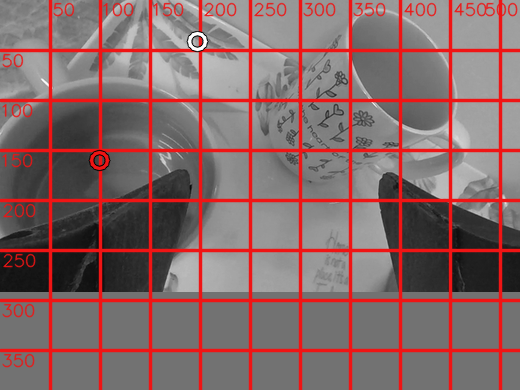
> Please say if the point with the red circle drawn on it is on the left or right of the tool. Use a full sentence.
To center on the point with the red circle drawn on it, the arm must translate left.
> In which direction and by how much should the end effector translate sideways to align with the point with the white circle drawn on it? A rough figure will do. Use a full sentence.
The lateral move that lines the hand up with the point with the white circle drawn on it is 79 millimetres left.
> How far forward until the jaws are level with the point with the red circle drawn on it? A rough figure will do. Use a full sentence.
Only counting the approach direction, the point with the red circle drawn on it is forward of the fingertip plane by 40 millimetres.
